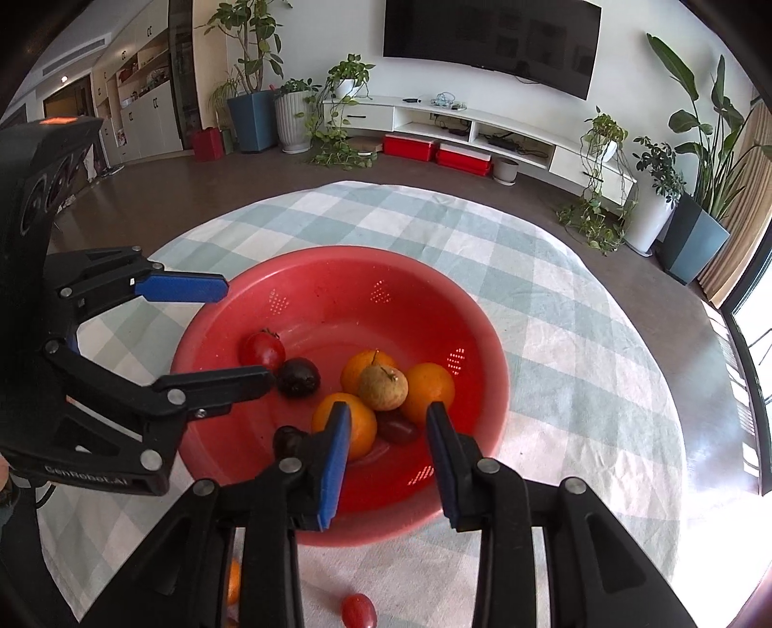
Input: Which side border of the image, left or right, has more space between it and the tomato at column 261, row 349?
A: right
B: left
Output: A: right
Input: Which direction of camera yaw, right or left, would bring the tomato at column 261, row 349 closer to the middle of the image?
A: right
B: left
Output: B: left
